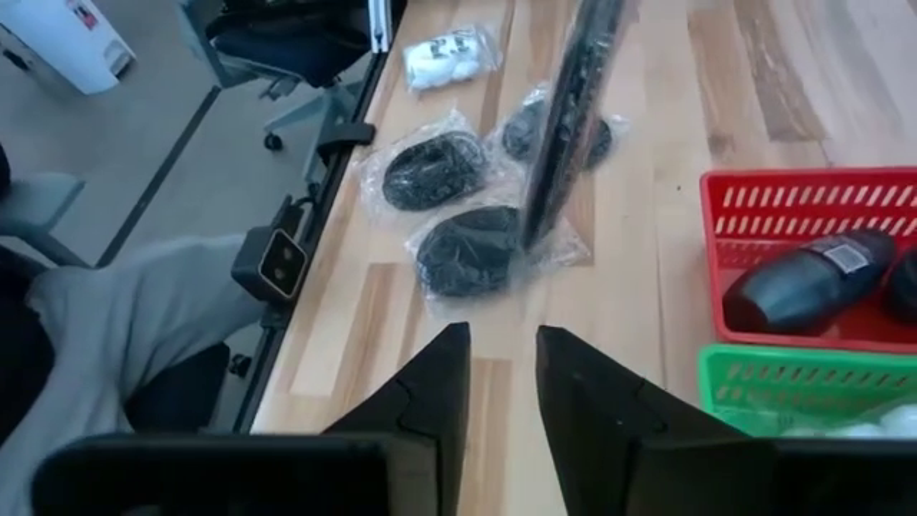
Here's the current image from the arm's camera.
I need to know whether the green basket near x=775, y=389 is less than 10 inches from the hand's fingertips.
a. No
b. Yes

b

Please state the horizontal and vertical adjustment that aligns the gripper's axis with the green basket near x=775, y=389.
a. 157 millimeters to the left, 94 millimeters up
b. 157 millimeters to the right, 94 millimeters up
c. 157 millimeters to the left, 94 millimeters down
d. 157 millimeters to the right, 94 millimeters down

d

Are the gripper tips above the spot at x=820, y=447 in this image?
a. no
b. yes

b

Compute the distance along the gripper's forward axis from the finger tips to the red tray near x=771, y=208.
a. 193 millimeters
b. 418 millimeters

a

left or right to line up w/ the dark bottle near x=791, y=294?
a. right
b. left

a

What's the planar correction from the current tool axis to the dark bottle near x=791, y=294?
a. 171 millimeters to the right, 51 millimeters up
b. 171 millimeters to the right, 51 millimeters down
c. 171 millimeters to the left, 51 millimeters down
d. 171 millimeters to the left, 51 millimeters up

b

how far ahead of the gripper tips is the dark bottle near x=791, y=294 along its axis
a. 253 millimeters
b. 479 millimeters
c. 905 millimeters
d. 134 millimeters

d

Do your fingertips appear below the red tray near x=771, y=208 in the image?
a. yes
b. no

a

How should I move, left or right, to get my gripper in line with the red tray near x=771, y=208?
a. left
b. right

b

